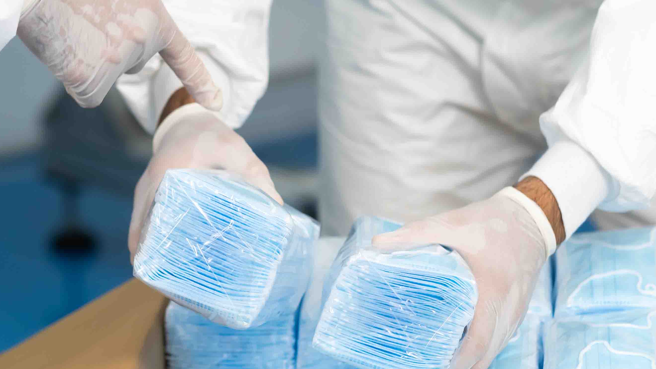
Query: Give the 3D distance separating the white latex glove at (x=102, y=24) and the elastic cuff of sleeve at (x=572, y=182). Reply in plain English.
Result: That's roughly 0.38 m.
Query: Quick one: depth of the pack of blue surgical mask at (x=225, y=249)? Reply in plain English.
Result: About 1.26 m from the camera.
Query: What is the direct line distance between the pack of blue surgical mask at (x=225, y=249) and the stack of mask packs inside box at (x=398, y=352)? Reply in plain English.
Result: It's about 0.14 m.
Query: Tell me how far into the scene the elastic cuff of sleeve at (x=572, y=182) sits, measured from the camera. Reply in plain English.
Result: It's about 1.37 m away.
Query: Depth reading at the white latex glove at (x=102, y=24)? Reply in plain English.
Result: 1.30 m.
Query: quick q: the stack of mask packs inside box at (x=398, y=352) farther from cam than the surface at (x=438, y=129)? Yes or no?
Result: No
